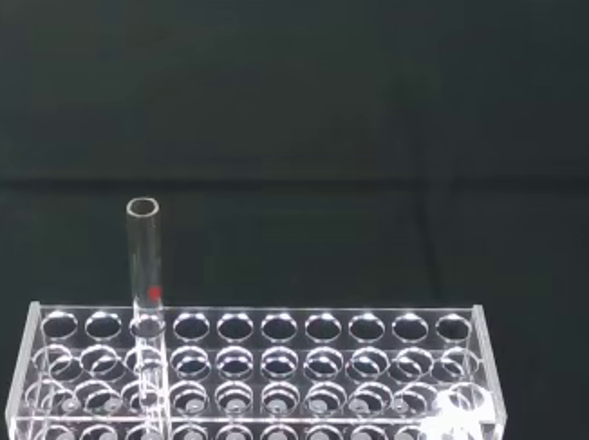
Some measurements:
Has the tube at (149, 284) got more than 91 centimetres of space between it and the camera?
no

How far does the camera sit from the rack at (253, 410)? Roughly is fine.
around 59 centimetres

From where the camera stands, is the point at (530, 36) or the point at (215, 298) closer?
the point at (215, 298)

Taking depth into account, what's the distance between the tube at (149, 284) and the rack at (253, 410)? Roughly is fine.
around 9 centimetres

